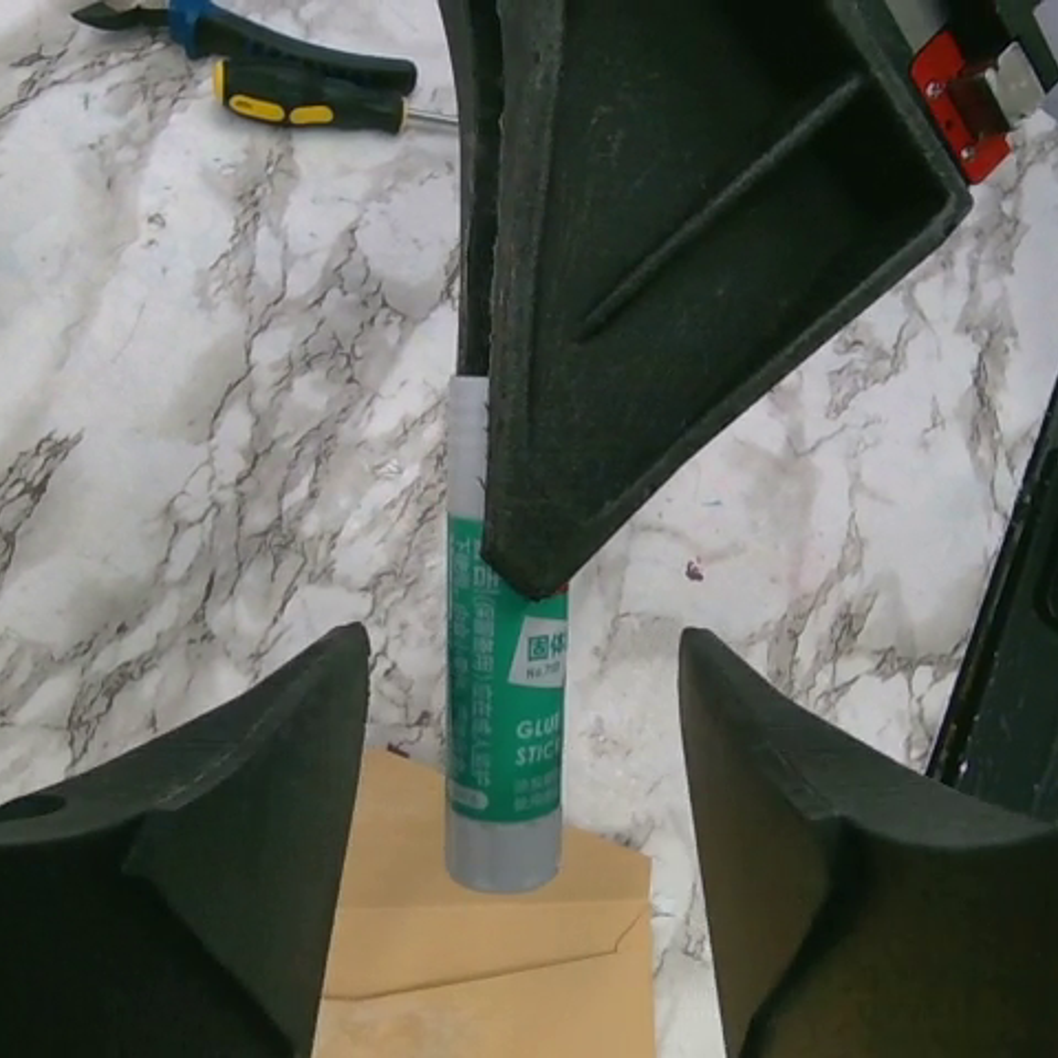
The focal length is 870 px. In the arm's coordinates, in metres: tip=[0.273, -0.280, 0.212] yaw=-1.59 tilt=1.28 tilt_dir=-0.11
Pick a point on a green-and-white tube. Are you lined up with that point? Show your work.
Green-and-white tube: at (503, 638)
Going straight down, the gripper lands at: (523, 649)
Error right in the picture ≈ -0.008 m
Error up in the picture ≈ -0.005 m
Picture right, in the arm's axes = (cos(yaw), sin(yaw)) = (cos(-1.59), sin(-1.59)) = (-0.019, -1.000)
Picture up, in the arm's axes = (-sin(yaw), cos(yaw)) = (1.000, -0.019)
Move = error right · picture right + error up · picture up = -0.008 · (-0.019, -1.000) + (-0.005) · (1.000, -0.019) = (-0.005, 0.008) m
Goal = tip + move = (0.273, -0.280) + (-0.005, 0.008) = (0.268, -0.272) m
Distance to move = √((-0.005)² + 0.008²) = 0.009 m
Lined up (within 0.02 m)? 0.009 < 0.02, so yes
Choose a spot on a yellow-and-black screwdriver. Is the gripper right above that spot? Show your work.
Yellow-and-black screwdriver: at (278, 93)
Going straight down, the gripper lands at: (523, 649)
Error right in the picture ≈ -0.076 m
Error up in the picture ≈ 0.290 m
Picture right, in the arm's axes = (cos(yaw), sin(yaw)) = (cos(-1.59), sin(-1.59)) = (-0.019, -1.000)
Picture up, in the arm's axes = (-sin(yaw), cos(yaw)) = (1.000, -0.019)
Move = error right · picture right + error up · picture up = -0.076 · (-0.019, -1.000) + 0.290 · (1.000, -0.019) = (0.291, 0.070) m
Goal = tip + move = (0.273, -0.280) + (0.291, 0.070) = (0.564, -0.210) m
Distance to move = √(0.291² + 0.070²) = 0.299 m
Lined up (within 0.02 m)? 0.299 ≥ 0.02, so no
